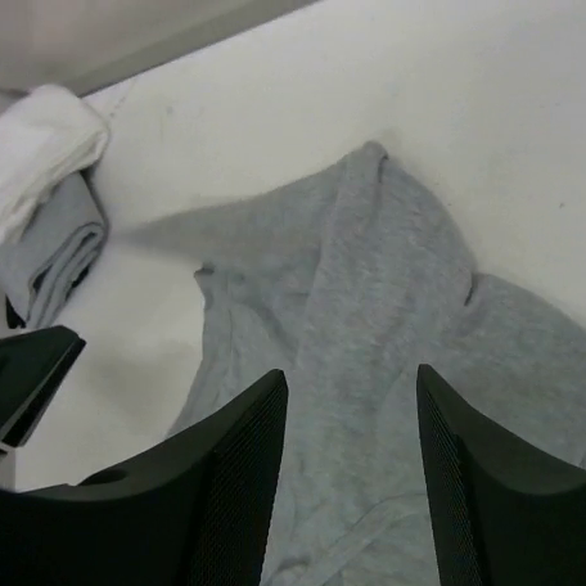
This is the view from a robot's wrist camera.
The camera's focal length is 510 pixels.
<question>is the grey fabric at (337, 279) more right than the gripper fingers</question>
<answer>no</answer>
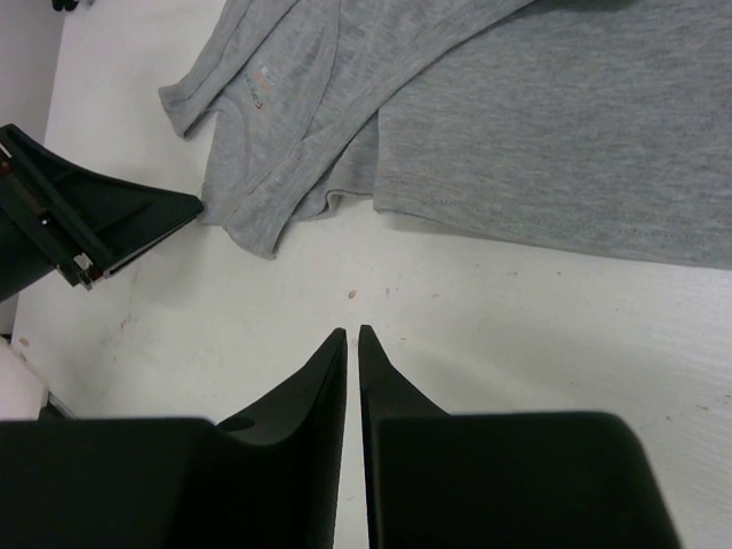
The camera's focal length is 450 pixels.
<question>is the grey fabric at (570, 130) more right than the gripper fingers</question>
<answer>yes</answer>
